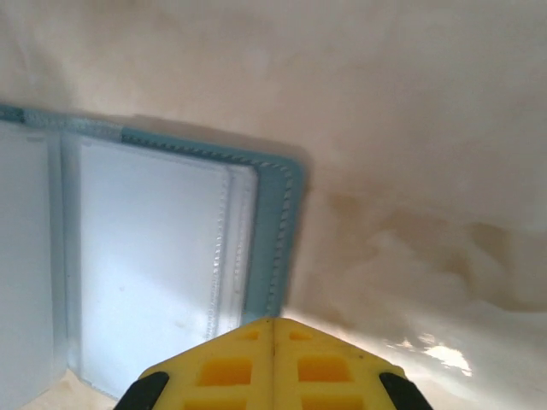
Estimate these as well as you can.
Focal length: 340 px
Is it the case that the point at x=187, y=111 is closer to the camera than the point at x=359, y=366? True or false? false
is the point at x=25, y=313 closer than 6.8 inches to the camera
True or false? true
Depth reading at the point at x=87, y=304? It's roughly 4.9 inches from the lens.
Quick one: depth of the point at x=435, y=394? Roughly 3.8 inches from the viewpoint.
Let me know the depth of the point at x=106, y=146. About 4.3 inches.
Give me the direct distance from the point at x=176, y=184 to the point at x=187, y=111. That's roughly 0.9 inches.
Judge whether the point at x=176, y=184 lies more than 3.2 inches away from the camera. True or false? true
